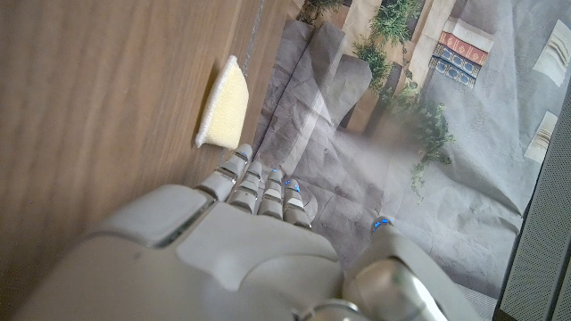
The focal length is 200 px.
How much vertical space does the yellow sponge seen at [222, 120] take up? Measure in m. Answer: Around 0.023 m.
